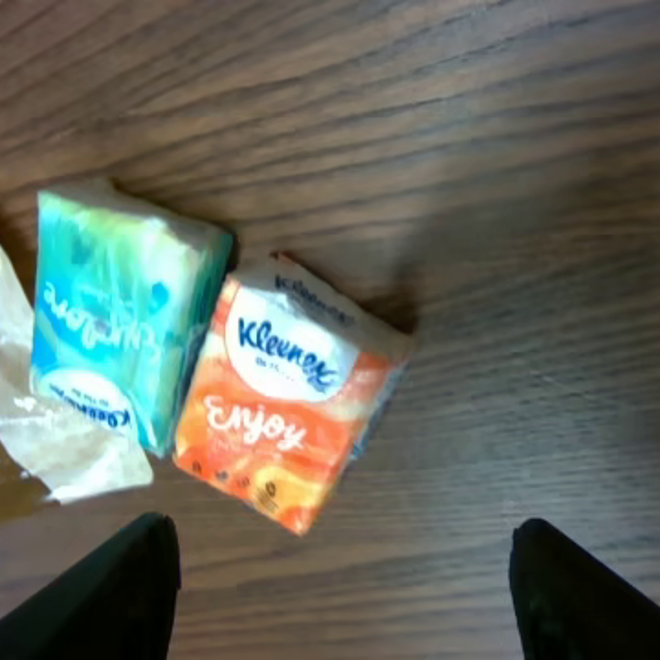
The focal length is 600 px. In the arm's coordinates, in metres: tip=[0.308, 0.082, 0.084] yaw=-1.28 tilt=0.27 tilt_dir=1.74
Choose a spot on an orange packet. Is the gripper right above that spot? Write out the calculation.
Orange packet: at (303, 360)
Where the gripper would land: (434, 329)
Error right in the picture: about -0.030 m
Error up in the picture: about 0.000 m
Picture right, in the arm's axes = (cos(yaw), sin(yaw)) = (cos(-1.28), sin(-1.28)) = (0.287, -0.958)
Picture up, in the arm's axes = (-sin(yaw), cos(yaw)) = (0.958, 0.287)
Move = error right * picture right + error up * picture up = -0.030 * (0.287, -0.958) + 0.000 * (0.958, 0.287) = (-0.009, 0.029) m
Goal = tip + move = (0.308, 0.082) + (-0.009, 0.029) = (0.299, 0.111) m
Distance to move = sqrt((-0.009)^2 + 0.029^2) = 0.030 m
Lined up (within 0.02 m)? 0.030 >= 0.02, so no
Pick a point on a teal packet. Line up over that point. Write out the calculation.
Teal packet: at (131, 264)
Where the gripper would land: (434, 329)
Error right in the picture: about -0.083 m
Error up in the picture: about 0.021 m
Picture right, in the arm's axes = (cos(yaw), sin(yaw)) = (cos(-1.28), sin(-1.28)) = (0.287, -0.958)
Picture up, in the arm's axes = (-sin(yaw), cos(yaw)) = (0.958, 0.287)
Move = error right * picture right + error up * picture up = -0.083 * (0.287, -0.958) + 0.021 * (0.958, 0.287) = (-0.004, 0.086) m
Goal = tip + move = (0.308, 0.082) + (-0.004, 0.086) = (0.304, 0.168) m
Distance to move = sqrt((-0.004)^2 + 0.086^2) = 0.086 m
Lined up before moving (within 0.02 m)? 0.086 >= 0.02, so no
